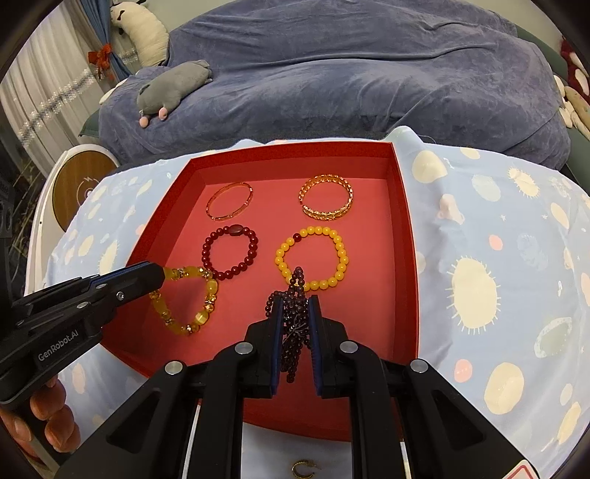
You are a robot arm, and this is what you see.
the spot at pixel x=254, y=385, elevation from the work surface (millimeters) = 89
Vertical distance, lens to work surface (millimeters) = 165
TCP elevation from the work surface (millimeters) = 40
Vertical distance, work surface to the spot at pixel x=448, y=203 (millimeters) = 21
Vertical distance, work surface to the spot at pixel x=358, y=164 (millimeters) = 23
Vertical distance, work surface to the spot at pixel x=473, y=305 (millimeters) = 0
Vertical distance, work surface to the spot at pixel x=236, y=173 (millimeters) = 16
